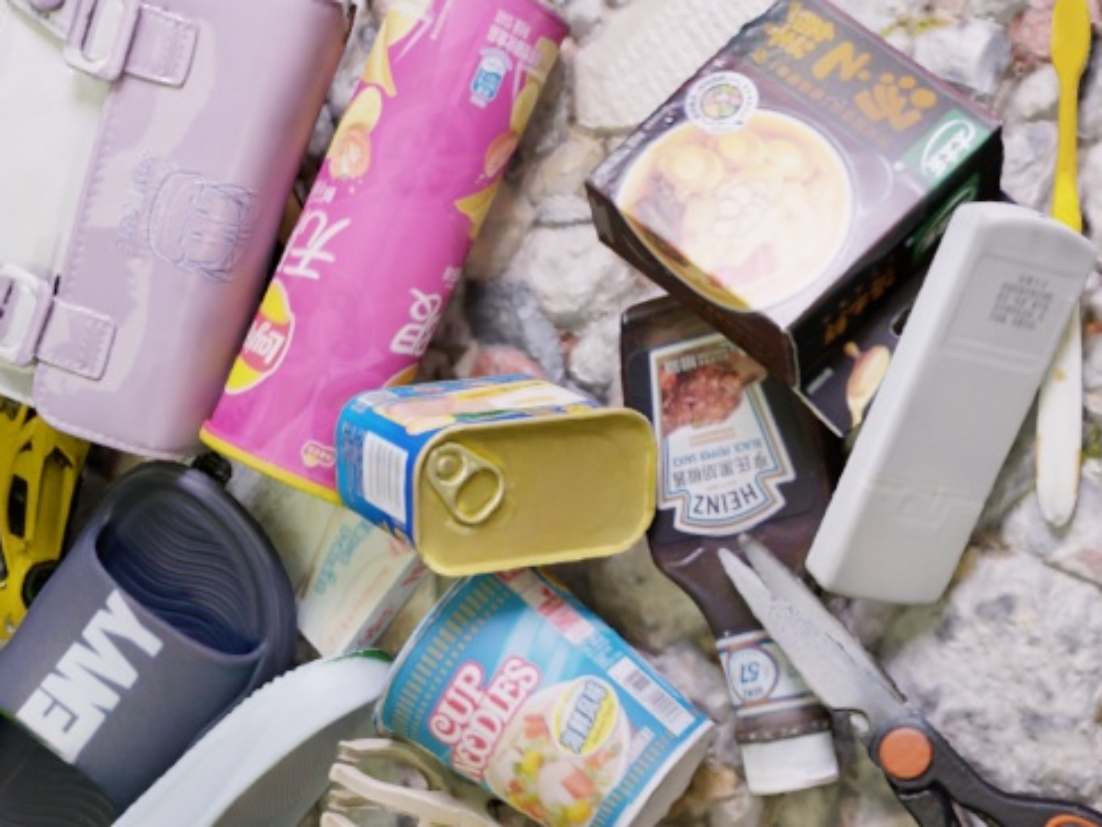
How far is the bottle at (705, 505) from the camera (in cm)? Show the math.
Edges: (676, 301), (765, 795)
Real size across the line of sight ≈ 19.4 cm
Size in pixels = √((765 − 676)² + (795 − 301)²) = 502 px
Focal length ≈ 2080 px
Distance = focal length × real size / size in pixels = 2080 × 19.4 / 502 = 80.4 cm
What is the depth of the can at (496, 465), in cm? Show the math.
Edges: (338, 489), (657, 463)
Real size across the line of sight ≈ 12.3 cm
Size in pixels = √((657 − 338)² + (489 − 463)²) = 320 px
Distance = focal length × real size / size in pixels = 2080 × 12.3 / 320 = 80.0 cm
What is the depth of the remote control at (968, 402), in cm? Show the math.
Edges: (1036, 211), (855, 599)
Real size across the line of sight ≈ 15.4 cm
Size in pixels = √((1036 − 855)² + (599 − 211)²) = 428 px
Distance = focal length × real size / size in pixels = 2080 × 15.4 / 428 = 74.8 cm
